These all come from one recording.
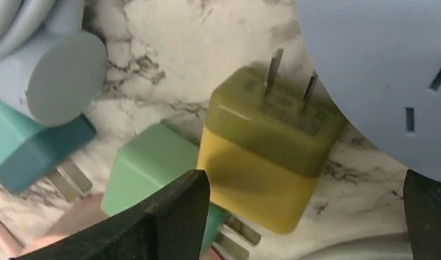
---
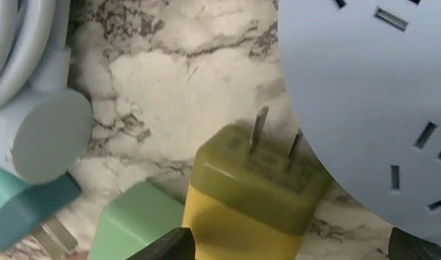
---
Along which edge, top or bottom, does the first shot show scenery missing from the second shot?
Bottom
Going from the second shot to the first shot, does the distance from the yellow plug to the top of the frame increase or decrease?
Decrease
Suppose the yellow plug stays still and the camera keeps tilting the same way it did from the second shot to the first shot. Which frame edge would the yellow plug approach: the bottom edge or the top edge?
The top edge
